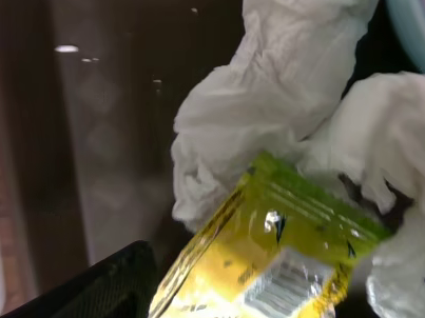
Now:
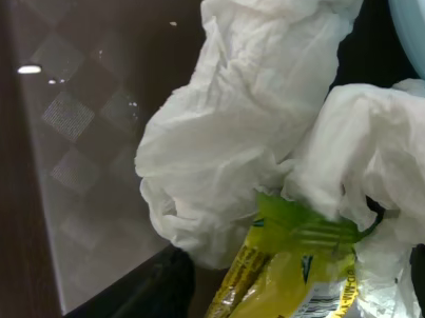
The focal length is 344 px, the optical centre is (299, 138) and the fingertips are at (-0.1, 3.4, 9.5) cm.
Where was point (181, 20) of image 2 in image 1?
[201, 7]
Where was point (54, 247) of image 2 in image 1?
[85, 204]
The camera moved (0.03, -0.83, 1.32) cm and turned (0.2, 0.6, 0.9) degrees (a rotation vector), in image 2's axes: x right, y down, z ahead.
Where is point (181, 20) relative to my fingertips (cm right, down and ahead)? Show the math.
Same point in image 1: (201, 7)
Lens distortion: small
Corrected for the turn = (201, 7) rotated by (-0.2, -0.6, -0.9) degrees = (195, 10)
Shift in x = 195 − 181 = 14 px
Pixels from centre = 195 − 299 = -104 px
Depth = (focal length × move right − pixels from centre × move ahead) / shift = (344 × 0.03 − (-104) × 1.32) / 14 = (10.32 − (-137.28)) / 14 = 147.6 / 14 = 10.5 cm
Right of the camera = (x − centre x) × depth / focal length = (181 − 299) × 10.5 / 344 = -3.6 cm
Down from the camera = (y − centre y) × depth / focal length = (20 − 138) × 10.5 / 344 = -3.6 cm
Offset = (right, down, depth) − fingertips = (-3.6, -3.6, 10.5) − (-0.1, 3.4, 9.5) = (-3.5, -7.0, 1.0) cm
Between the fingers? no
